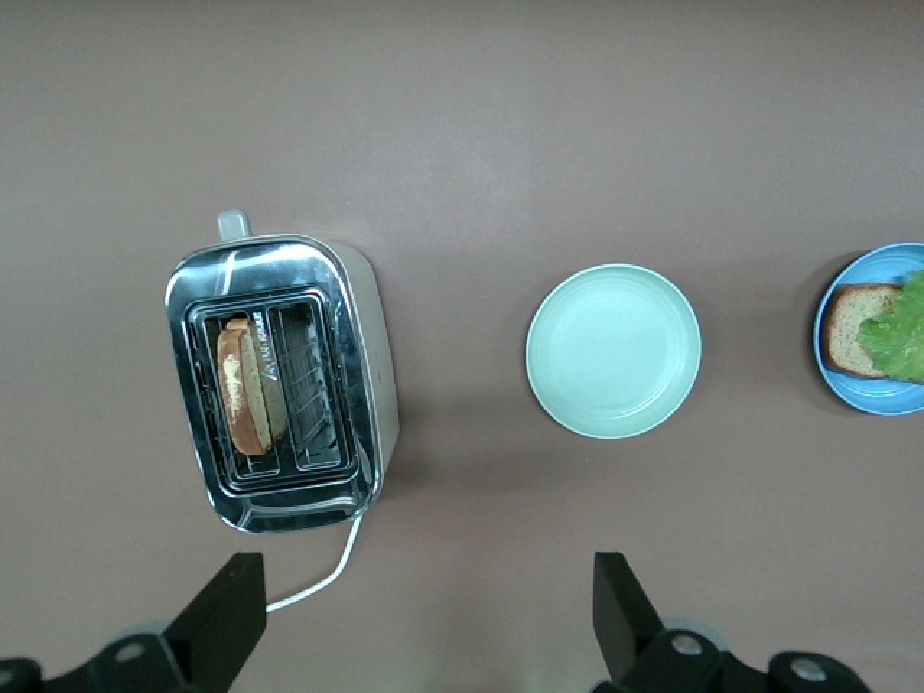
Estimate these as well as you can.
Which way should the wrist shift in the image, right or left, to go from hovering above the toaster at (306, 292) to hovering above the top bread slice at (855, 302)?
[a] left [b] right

b

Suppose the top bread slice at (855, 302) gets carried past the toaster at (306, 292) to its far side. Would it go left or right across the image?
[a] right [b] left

b

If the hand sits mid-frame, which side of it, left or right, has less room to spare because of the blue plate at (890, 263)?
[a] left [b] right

b

